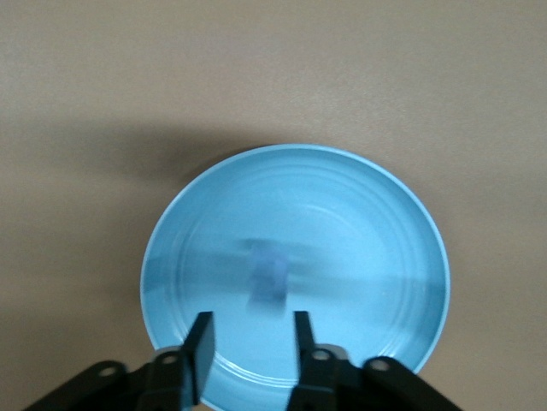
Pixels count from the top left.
Tell me which way, left or right, the TCP should go for the blue plate seen at (358, 258).
=> right
Is moving up or moving down in the wrist cam view what aims the gripper at the blue plate seen at (358, 258)?
=> up
Check whether the blurred blue letter seen at (267, 275) sits less than 30 millimetres away from the jaw tips. Return a boolean.
=> false
Advance the TCP 27 millimetres along its approach direction: would it remain short of the blue plate seen at (358, 258)? Return a boolean.
=> true
